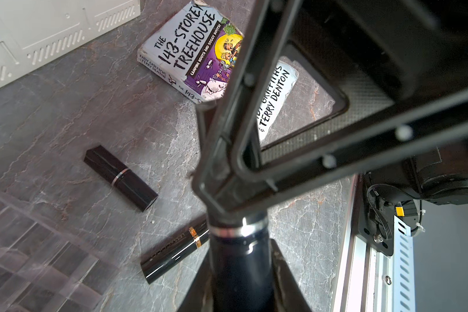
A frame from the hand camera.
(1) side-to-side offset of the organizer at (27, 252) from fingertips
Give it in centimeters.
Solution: left by 17.4
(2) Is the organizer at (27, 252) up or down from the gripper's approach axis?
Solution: down
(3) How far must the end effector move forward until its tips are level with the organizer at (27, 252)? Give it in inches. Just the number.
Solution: 1.5
